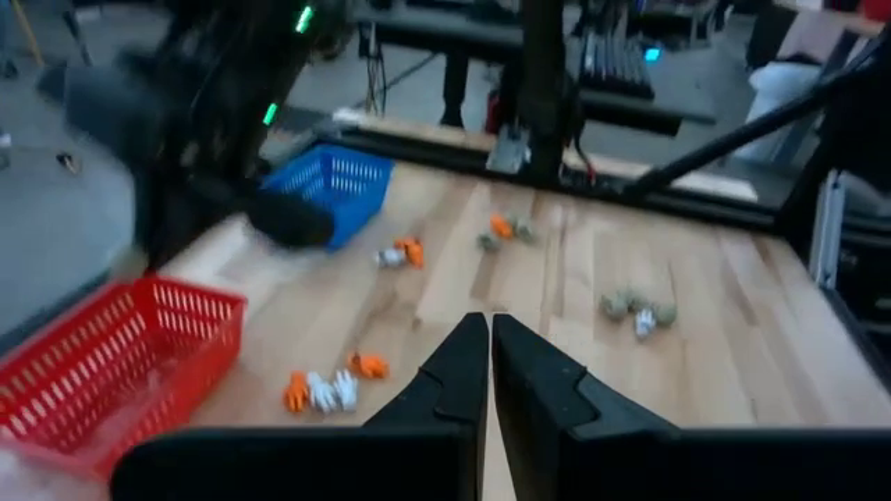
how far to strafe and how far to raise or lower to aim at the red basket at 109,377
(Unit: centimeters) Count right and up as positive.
-28.2, -15.8
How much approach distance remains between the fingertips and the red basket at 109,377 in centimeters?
20.3
